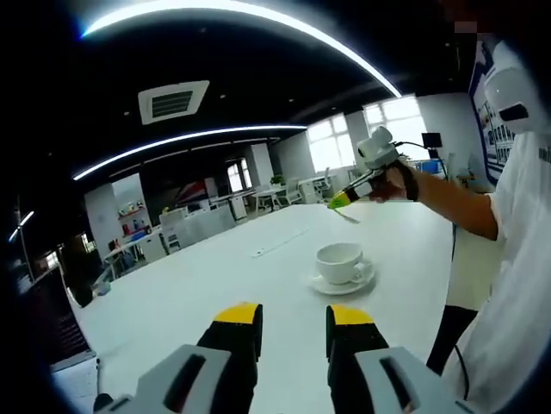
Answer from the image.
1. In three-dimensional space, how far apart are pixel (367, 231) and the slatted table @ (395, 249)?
No slatted table in view.
2. What depth does the camera see pixel (289, 170) at?
6162 millimeters.
3. How far away does pixel (310, 285) sit from the point where this was shot?
392 millimeters.
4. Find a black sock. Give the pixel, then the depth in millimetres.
No black sock visible.
